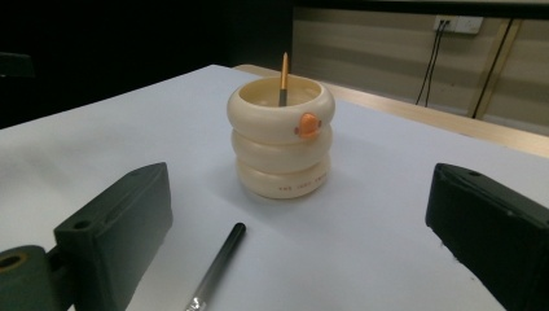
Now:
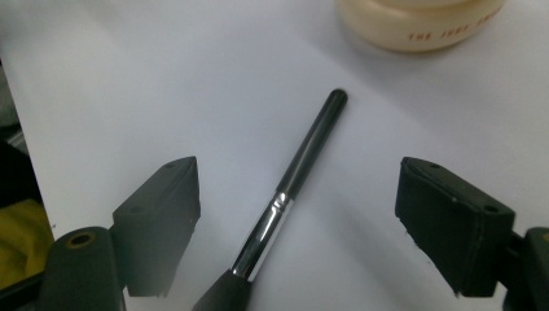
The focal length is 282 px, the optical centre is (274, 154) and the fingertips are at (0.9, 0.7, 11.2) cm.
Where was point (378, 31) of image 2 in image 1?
[264, 188]
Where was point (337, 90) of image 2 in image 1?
[238, 223]
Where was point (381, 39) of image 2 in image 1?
[265, 192]
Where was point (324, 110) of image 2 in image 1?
[229, 236]
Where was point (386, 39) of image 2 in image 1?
[268, 192]
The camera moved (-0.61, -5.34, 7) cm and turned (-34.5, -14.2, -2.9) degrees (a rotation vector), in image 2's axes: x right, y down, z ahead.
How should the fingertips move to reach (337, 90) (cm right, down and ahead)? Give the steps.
In image 1: (238, 223)
Lens distortion: small
Without the rotation = (238, 223) rotated by (34.5, 14.2, 2.9) degrees = (311, 46)
Shift in y = 46 - 90 = -44 px
Pixels from centre = 46 - 154 = -108 px
Depth = (focal length · move down - pixels from centre · move ahead) / shift = (282 · (-5.34) - (-108) · 7) / (-44) = (-1505.88 - (-756)) / (-44) = -749.88 / (-44) = 17.0 cm
Right of the camera = (x - centre x) · depth / focal length = (337 - 274) · 17.0 / 282 = 3.8 cm
Down from the camera = (y - centre y) · depth / focal length = (90 - 154) · 17.0 / 282 = -3.9 cm
From the fingertips = (right, down, depth) - fingertips = (3.8, -3.9, 17.0) - (0.9, 0.7, 11.2) = (2.9, -4.6, 5.8) cm
Between the fingers? no
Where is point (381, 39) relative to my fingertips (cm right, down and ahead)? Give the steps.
In image 1: (265, 192)
Lens distortion: small
Without the rotation = (265, 192) rotated by (34.5, 14.2, 2.9) degrees = (344, 11)
Shift in x = 344 - 381 = -37 px
Pixels from centre = 344 - 274 = 70 px
Depth = (focal length · move right - pixels from centre · move ahead) / shift = (282 · (-0.61) - 70 · 7) / (-37) = (-172.02 - 490) / (-37) = -662.02 / (-37) = 17.9 cm
Right of the camera = (x - centre x) · depth / focal length = (381 - 274) · 17.9 / 282 = 6.8 cm
Down from the camera = (y - centre y) · depth / focal length = (39 - 154) · 17.9 / 282 = -7.3 cm
From the fingertips = (right, down, depth) - fingertips = (6.8, -7.3, 17.9) - (0.9, 0.7, 11.2) = (5.9, -8.0, 6.7) cm
Between the fingers? no
